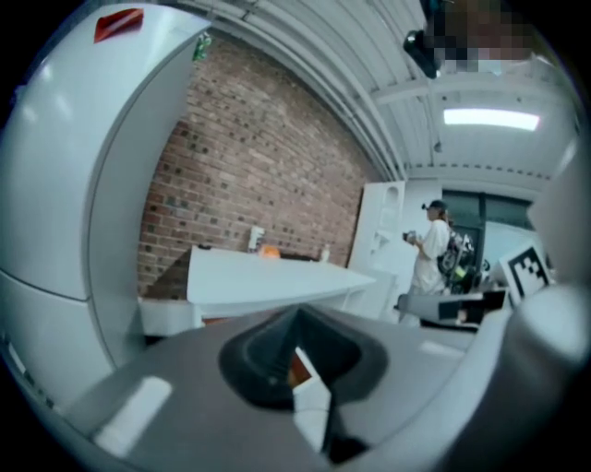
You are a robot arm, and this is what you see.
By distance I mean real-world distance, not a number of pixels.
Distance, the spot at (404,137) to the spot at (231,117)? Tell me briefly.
roughly 2.55 m
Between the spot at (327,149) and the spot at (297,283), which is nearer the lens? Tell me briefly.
That's the spot at (297,283).
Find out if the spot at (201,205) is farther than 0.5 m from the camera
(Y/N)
Y
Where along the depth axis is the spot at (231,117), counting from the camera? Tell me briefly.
Depth: 0.72 m.
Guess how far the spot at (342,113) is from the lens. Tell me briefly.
1.36 m.
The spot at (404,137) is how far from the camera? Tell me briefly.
The depth is 1.67 m.
